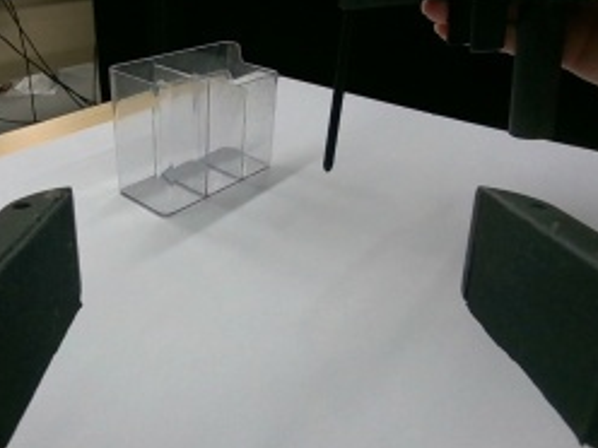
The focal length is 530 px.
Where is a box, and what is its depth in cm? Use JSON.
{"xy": [196, 126], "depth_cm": 37.4}
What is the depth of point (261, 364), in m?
0.267
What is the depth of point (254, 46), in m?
1.202
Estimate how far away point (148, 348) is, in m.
0.273
